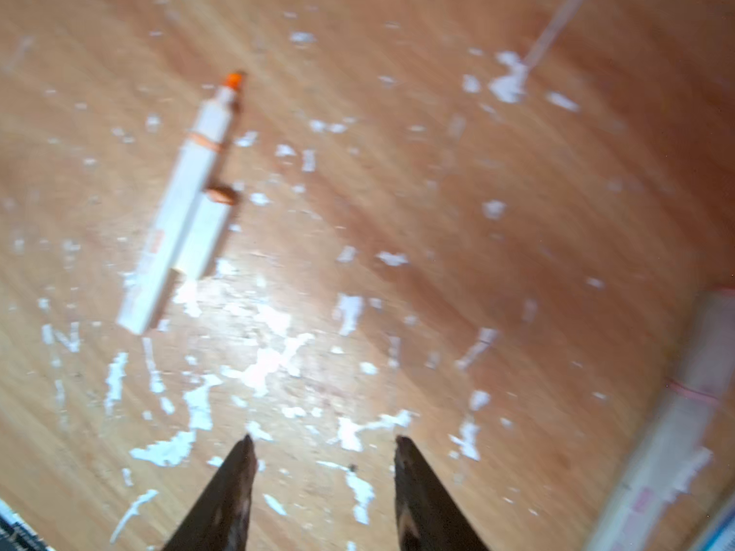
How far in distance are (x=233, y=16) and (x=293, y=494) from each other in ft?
0.70

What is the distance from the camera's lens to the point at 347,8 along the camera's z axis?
128 mm

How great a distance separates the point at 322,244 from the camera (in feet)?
0.48

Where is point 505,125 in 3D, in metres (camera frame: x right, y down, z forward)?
(0.053, -0.056, 0.136)

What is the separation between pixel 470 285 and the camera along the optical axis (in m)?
0.15

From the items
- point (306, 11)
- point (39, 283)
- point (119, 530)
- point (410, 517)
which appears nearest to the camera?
point (410, 517)

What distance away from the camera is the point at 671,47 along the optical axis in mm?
132

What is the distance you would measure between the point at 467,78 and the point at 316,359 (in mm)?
129

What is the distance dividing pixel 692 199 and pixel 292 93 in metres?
0.16

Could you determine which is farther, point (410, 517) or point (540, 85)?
point (540, 85)

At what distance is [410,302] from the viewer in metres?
0.15

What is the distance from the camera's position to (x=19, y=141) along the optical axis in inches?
5.36

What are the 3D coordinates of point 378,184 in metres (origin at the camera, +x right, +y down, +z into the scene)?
(0.004, -0.037, 0.140)

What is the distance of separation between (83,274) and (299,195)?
0.12 m

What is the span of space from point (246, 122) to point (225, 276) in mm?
66

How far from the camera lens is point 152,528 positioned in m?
0.18

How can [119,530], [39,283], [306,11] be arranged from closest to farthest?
[306,11], [39,283], [119,530]

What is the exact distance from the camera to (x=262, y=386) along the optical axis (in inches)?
6.23

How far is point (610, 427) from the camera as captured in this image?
0.16m

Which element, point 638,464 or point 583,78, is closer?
point 583,78

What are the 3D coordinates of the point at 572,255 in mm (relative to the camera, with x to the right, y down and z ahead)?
(82, -8, 146)

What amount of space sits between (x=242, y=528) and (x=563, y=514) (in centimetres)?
15.7
